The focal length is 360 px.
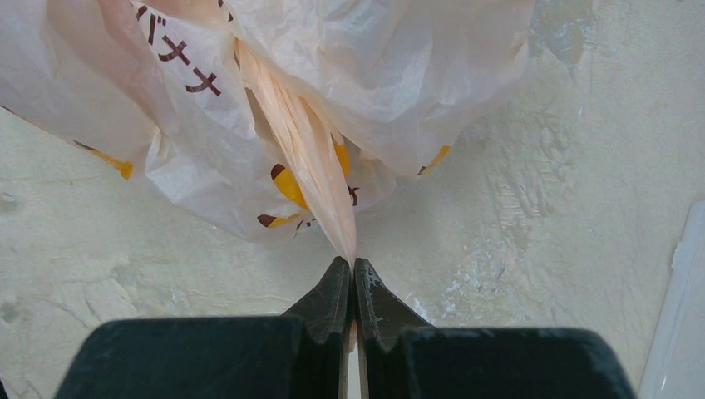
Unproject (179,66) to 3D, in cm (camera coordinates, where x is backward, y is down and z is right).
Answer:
(-12.5, -4.8, -6.3)

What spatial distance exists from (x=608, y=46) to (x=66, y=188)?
370 mm

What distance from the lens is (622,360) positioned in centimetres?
25.8

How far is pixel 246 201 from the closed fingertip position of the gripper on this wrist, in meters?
0.052

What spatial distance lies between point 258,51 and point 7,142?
0.223 metres

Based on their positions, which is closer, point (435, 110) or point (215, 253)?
point (435, 110)

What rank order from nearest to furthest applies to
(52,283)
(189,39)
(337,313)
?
(337,313), (189,39), (52,283)

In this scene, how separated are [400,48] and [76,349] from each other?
0.933ft

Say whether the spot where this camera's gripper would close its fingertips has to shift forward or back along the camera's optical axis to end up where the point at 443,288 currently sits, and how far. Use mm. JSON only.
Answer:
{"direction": "forward", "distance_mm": 101}

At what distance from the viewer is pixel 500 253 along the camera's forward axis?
248mm

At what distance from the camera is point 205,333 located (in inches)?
1.32

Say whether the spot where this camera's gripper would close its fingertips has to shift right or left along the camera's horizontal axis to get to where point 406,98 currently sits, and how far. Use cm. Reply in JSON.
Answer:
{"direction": "right", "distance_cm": 1.8}

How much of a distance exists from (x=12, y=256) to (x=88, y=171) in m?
0.077

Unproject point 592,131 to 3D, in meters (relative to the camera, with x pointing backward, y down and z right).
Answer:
(-0.242, -0.049, 0.158)

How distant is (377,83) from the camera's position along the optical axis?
0.395ft

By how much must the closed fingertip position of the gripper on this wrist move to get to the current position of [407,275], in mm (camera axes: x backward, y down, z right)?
(-99, 22, 35)

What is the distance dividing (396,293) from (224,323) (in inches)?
8.77

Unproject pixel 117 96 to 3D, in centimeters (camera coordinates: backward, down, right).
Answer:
(-13.9, -4.2, -9.4)

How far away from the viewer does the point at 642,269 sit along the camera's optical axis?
253 mm

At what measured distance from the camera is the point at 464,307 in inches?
9.86

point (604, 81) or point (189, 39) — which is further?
point (604, 81)

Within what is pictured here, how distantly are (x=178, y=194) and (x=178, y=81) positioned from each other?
4.7 cm

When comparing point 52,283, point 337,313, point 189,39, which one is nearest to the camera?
point 337,313

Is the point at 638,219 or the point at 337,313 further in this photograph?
the point at 638,219

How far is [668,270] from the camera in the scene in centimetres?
25.3

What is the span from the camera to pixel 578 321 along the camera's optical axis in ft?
0.835

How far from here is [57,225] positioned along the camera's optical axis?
0.772 ft
